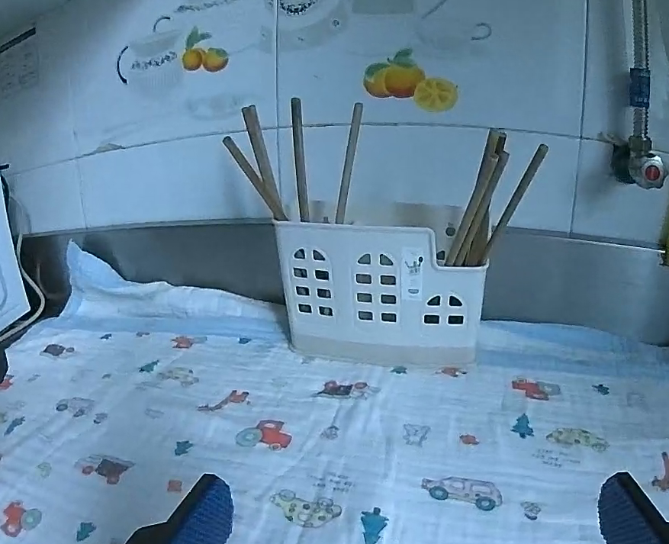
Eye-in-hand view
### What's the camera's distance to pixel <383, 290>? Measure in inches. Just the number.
16.4

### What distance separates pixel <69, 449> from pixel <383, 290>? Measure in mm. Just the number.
319

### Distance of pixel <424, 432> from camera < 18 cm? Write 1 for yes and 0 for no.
0

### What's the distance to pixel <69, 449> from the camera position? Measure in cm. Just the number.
34.7

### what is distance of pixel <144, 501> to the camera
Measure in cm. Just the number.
29.4

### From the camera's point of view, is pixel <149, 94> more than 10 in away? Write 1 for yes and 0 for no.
1

